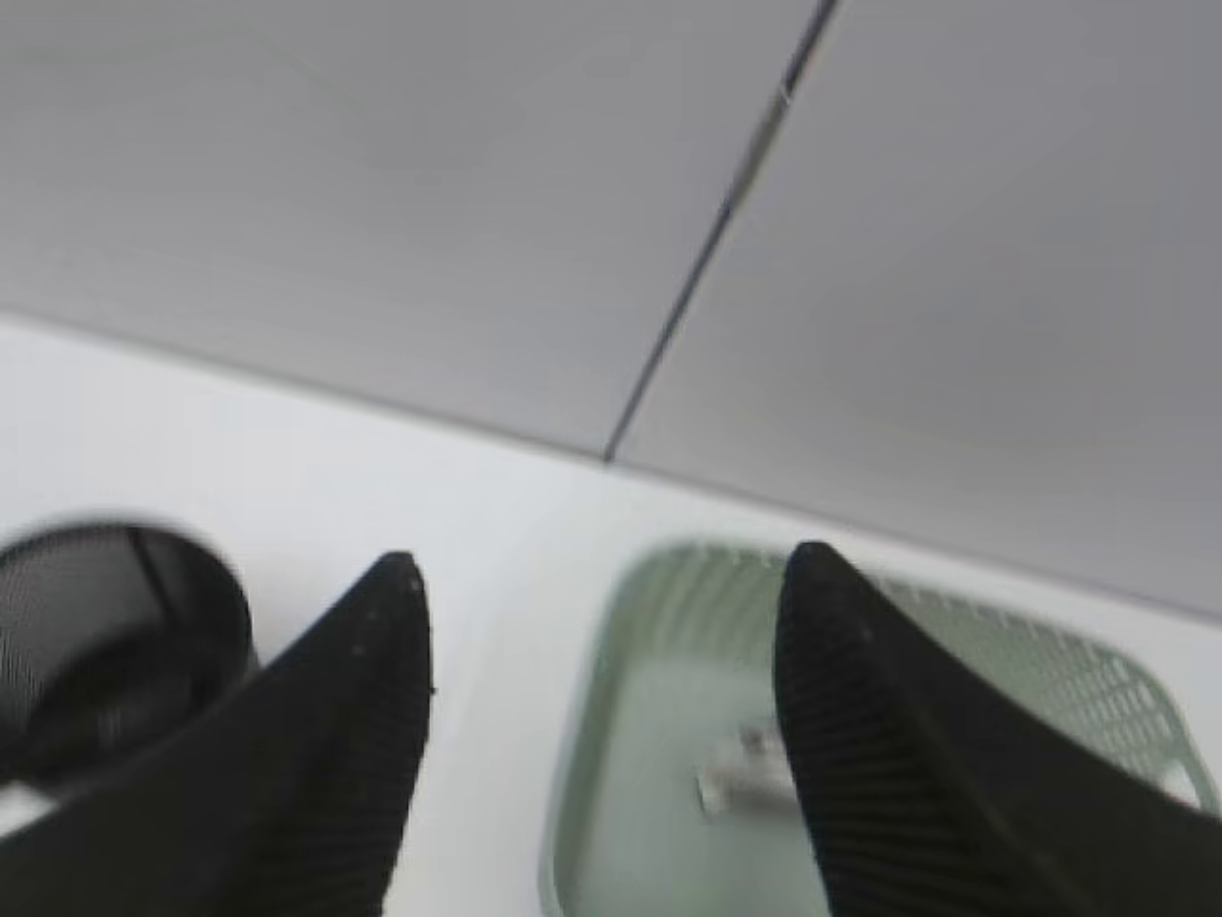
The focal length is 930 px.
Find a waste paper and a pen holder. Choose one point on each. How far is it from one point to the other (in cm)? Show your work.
Waste paper: at (749, 774), depth ≈ 33.7 cm
Pen holder: at (115, 640), depth ≈ 30.5 cm
Difference across the image ≈ 21.7 cm
Depth difference = 33.7 - 30.5 = 3.2 cm
Total distance = √(difference across the image² + depth difference²) = √(21.7² + 3.2²) = 21.9 cm
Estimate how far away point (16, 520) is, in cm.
33.4
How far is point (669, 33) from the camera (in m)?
0.256
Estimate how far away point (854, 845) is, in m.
0.093
